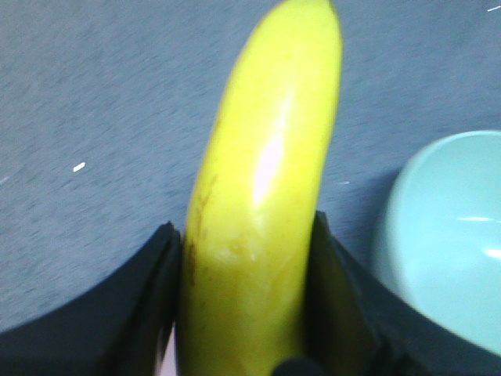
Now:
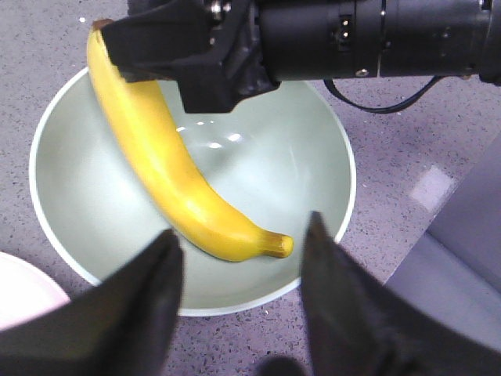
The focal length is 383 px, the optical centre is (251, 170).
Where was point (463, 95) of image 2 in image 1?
out of view
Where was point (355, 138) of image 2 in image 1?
out of view
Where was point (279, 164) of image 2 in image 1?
out of view
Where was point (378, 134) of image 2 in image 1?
out of view
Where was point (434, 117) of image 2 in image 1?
out of view
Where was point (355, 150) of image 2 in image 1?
out of view
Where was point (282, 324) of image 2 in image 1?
out of view
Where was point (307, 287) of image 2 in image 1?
on the gripper
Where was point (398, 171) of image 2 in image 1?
out of view
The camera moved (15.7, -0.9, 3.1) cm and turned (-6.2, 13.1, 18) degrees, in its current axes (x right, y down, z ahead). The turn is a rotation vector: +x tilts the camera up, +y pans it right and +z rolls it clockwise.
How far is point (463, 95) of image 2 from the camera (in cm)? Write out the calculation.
Same point in image 1: out of view, so can't triangulate
Estimated depth ≈ 44.8 cm
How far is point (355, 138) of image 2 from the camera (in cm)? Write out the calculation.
Same point in image 1: out of view, so can't triangulate
Estimated depth ≈ 39.0 cm
